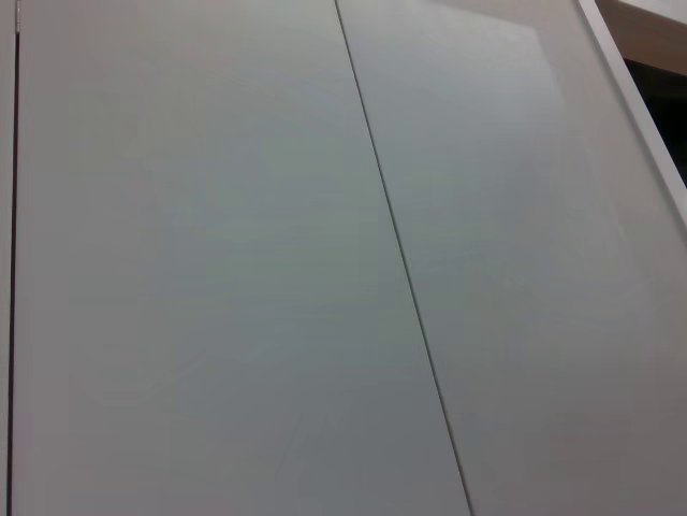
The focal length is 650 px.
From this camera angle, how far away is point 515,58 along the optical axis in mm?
1118

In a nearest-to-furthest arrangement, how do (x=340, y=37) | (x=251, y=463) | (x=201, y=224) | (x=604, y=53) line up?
(x=251, y=463) → (x=201, y=224) → (x=340, y=37) → (x=604, y=53)

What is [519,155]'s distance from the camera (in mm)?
981

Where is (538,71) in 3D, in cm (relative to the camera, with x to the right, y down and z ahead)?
(32.4, -32.5, 113.1)

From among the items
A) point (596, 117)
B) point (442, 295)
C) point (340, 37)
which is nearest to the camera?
point (442, 295)

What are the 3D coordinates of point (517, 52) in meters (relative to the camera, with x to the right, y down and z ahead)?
(0.288, -0.358, 1.131)

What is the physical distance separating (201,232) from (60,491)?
0.877 feet

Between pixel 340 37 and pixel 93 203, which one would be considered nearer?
pixel 93 203

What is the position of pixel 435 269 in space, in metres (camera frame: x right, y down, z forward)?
(0.102, 0.012, 0.784)

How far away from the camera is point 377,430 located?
641 millimetres

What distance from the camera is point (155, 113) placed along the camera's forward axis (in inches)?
27.57

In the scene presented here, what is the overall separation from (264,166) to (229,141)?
0.155ft

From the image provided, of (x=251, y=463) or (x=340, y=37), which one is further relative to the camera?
(x=340, y=37)

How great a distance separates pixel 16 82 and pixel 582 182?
79.2 centimetres

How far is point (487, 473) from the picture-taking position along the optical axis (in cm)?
67.6

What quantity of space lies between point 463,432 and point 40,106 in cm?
53.7

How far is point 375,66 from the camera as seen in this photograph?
0.922m

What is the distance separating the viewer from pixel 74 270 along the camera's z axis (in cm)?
57.8

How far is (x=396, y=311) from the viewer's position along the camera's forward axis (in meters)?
0.725

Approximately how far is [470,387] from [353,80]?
43.8 cm

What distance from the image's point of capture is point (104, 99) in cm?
67.9

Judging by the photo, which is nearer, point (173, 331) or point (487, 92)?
point (173, 331)

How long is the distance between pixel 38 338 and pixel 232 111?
0.341 m
